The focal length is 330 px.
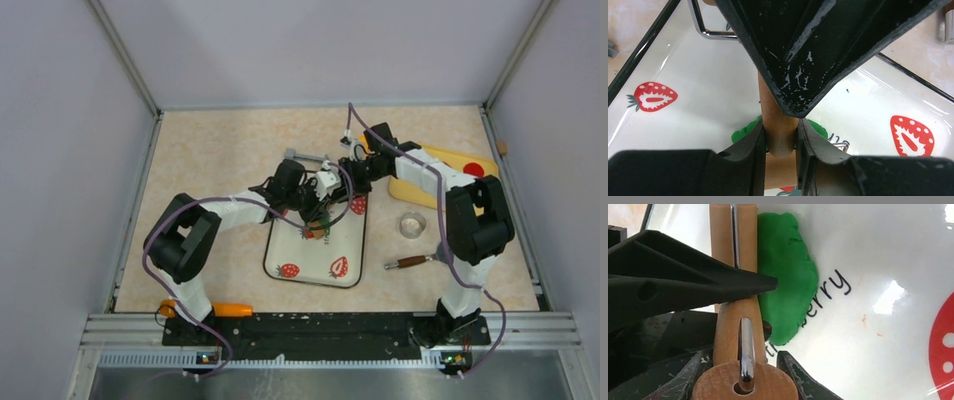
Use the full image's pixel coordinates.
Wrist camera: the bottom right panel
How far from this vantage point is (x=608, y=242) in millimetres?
162

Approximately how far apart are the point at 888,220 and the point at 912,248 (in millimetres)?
20

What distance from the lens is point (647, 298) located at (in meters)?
0.131

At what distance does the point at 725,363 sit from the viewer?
108 millimetres

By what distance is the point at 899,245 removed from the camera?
17.7 cm

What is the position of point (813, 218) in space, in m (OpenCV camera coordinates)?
(0.019, -0.051, 0.203)

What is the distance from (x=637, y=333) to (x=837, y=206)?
13.2 centimetres

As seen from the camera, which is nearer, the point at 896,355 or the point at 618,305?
the point at 618,305

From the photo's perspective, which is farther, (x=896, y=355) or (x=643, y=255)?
(x=896, y=355)

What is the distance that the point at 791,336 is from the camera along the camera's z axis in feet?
0.787

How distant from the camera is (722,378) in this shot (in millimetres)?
98

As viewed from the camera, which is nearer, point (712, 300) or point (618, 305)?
point (618, 305)

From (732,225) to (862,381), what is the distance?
129mm

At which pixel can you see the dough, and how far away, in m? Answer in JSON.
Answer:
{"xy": [786, 275], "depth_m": 0.224}

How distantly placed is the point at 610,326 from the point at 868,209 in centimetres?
14.1

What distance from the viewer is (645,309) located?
0.130 m

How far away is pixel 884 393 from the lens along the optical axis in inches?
8.23

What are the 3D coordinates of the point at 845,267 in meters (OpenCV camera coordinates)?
(0.038, -0.021, 0.199)
